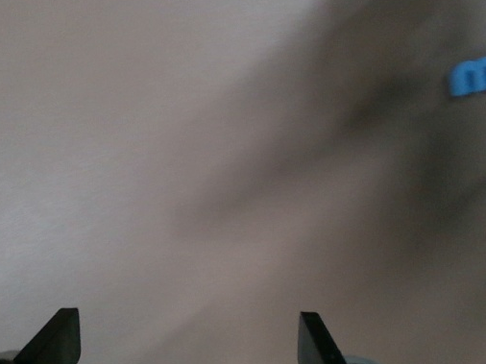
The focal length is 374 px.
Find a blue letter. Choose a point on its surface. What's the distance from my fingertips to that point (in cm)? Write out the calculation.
Where the fingertips would meet: pixel (190, 330), depth ≈ 16.4 cm
Blue letter: pixel (477, 75), depth ≈ 27.8 cm
Ahead = object depth − fingertip depth = 27.8 − 16.4 = 11.4 cm
Right of the fingertips ≈ 21.0 cm
Down from the fingertips ≈ -14.8 cm
Distance = √(ahead² + right² + down²) = √(11.4² + 21.0² + (-14.8)²) = 28.1 cm
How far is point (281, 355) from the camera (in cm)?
30.8
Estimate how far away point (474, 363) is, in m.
0.31
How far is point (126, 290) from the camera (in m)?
0.30
